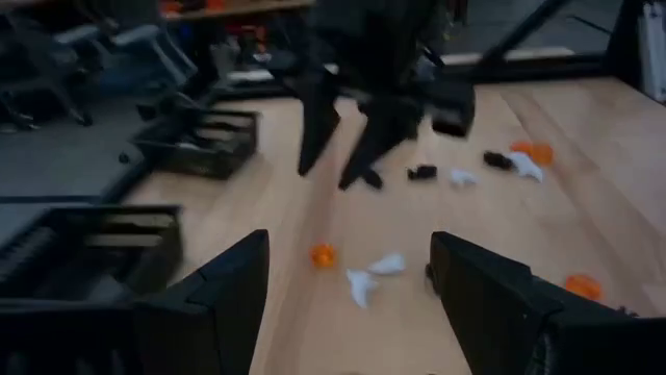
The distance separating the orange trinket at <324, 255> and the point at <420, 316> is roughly 3.9 inches.
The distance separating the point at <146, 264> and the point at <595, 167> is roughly 18.3 inches.
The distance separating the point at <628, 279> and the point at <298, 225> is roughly 11.3 inches.
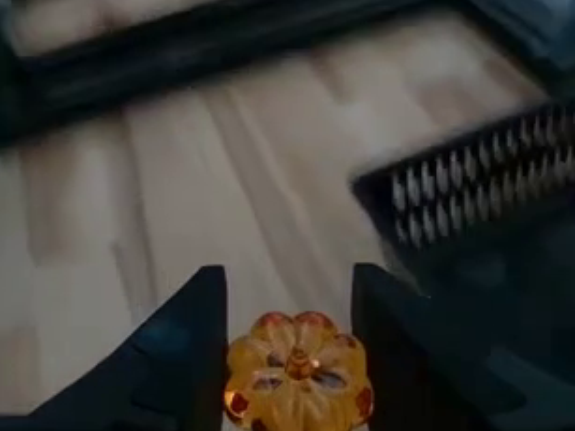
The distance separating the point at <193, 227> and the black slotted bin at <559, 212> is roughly 6.7 inches.
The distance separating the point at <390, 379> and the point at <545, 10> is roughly 13.3 inches.
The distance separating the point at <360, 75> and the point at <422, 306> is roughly 11.6 inches.
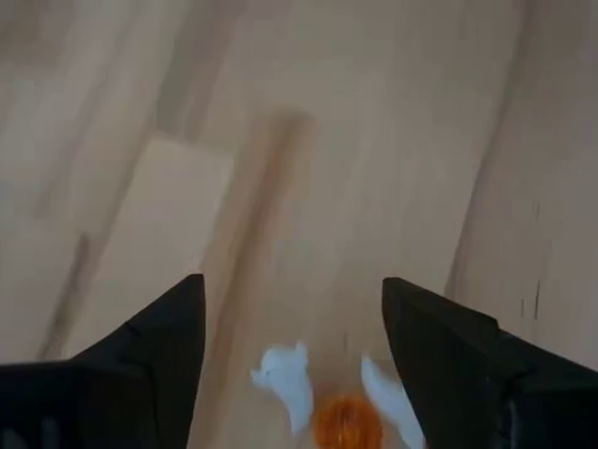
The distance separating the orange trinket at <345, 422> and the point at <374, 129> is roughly 4.4 inches.
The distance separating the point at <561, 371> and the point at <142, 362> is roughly 2.6 inches.
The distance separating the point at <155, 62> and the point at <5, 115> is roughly 2.9 inches.
